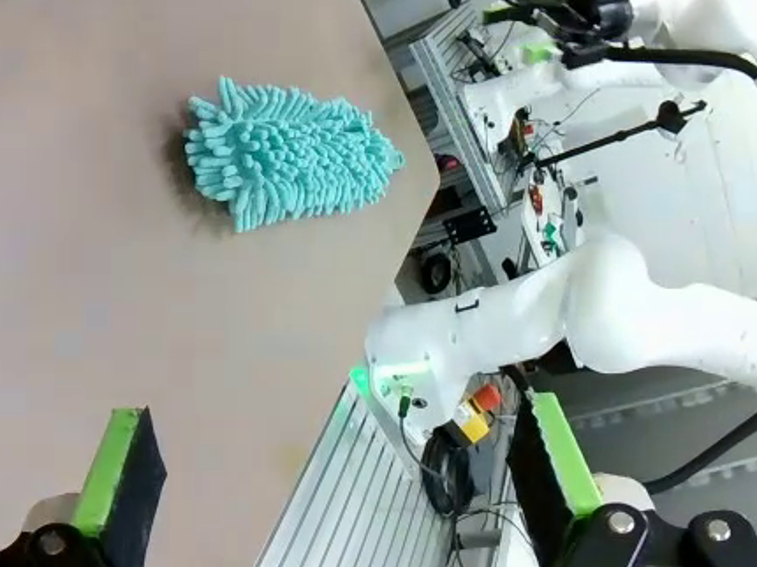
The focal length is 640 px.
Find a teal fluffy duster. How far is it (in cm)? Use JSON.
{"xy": [279, 154], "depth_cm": 49.3}
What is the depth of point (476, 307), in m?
0.824
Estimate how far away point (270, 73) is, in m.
0.599
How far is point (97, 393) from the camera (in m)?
0.337
